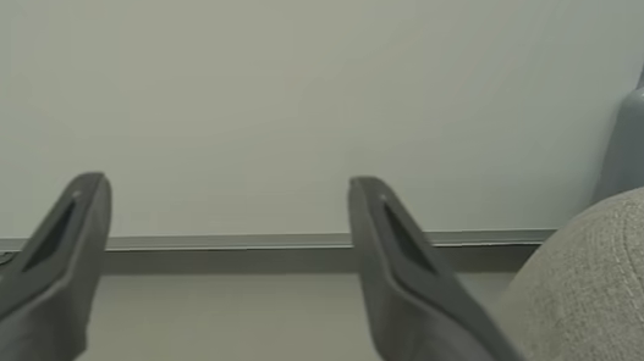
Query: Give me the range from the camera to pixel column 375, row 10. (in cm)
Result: around 48.4 cm
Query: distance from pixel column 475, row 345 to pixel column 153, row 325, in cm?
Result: around 59.8 cm
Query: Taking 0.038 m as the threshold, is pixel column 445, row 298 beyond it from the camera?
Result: yes
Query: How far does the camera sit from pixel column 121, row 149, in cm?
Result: around 55.0 cm
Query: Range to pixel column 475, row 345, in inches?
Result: around 3.1 in
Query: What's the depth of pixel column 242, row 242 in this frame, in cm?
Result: around 63.0 cm
